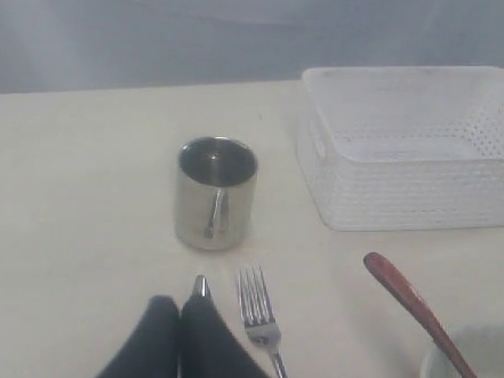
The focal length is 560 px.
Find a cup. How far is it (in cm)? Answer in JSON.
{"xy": [217, 166], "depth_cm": 48.3}
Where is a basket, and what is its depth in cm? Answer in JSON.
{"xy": [406, 147], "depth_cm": 62.3}
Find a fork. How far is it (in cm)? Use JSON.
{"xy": [256, 308], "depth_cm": 44.7}
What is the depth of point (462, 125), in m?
0.628
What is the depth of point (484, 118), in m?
0.608
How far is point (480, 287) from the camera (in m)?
0.482
